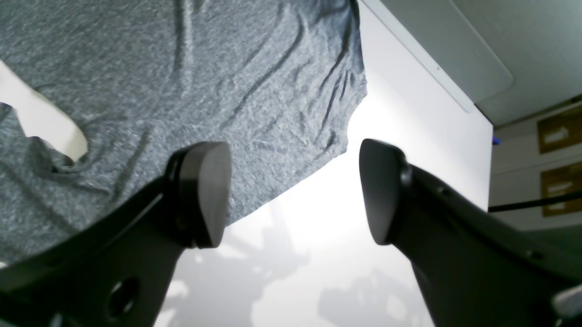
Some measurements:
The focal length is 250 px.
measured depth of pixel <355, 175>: 39 cm
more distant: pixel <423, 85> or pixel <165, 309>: Pixel <423, 85>
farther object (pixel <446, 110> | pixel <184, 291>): Pixel <446, 110>
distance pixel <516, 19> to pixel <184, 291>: 76 cm
